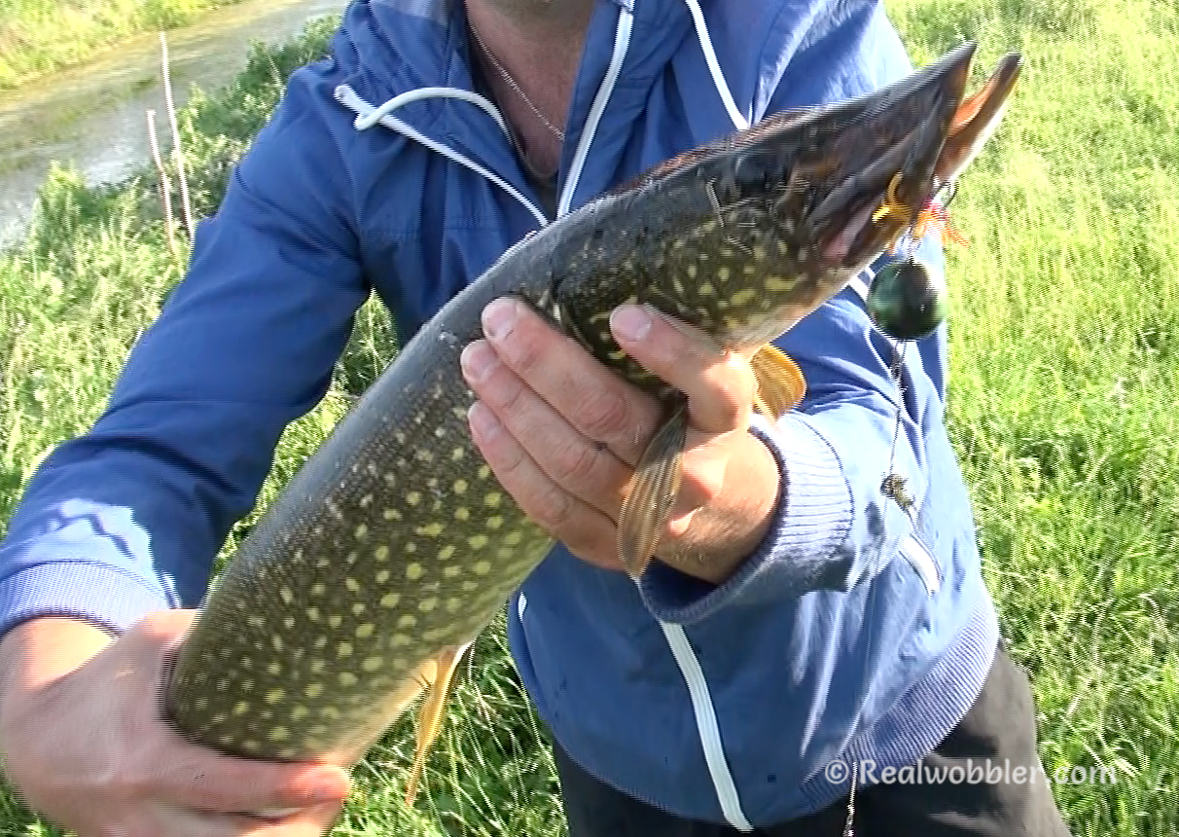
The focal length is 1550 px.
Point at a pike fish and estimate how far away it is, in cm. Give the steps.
Pixel: (417, 462)
Opposite edges: (182, 734), (972, 44)
Size in the image = √((972 - 182)² + (734 - 44)²) = 1049 px
Physical size ≈ 41.6 cm
Depth = focal length × physical size / size in the image = 1550 × 41.6 / 1049 = 61.5 cm
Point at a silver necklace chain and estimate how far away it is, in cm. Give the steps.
Pixel: (516, 85)
Opposite edges: (471, 26), (562, 141)
Size in the image = √((562 - 471)² + (141 - 26)²) = 147 px
Physical size ≈ 7.1 cm
Depth = focal length × physical size / size in the image = 1550 × 7.1 / 147 = 74.9 cm
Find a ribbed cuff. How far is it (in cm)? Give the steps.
Pixel: (785, 536)
Opposite edges: (689, 621), (839, 463)
Size in the image = √((839 - 689)² + (621 - 463)²) = 218 px
Physical size ≈ 8.2 cm
Depth = focal length × physical size / size in the image = 1550 × 8.2 / 218 = 58.3 cm
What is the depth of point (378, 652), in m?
0.675
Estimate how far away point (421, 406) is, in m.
0.617
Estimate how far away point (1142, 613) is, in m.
0.960
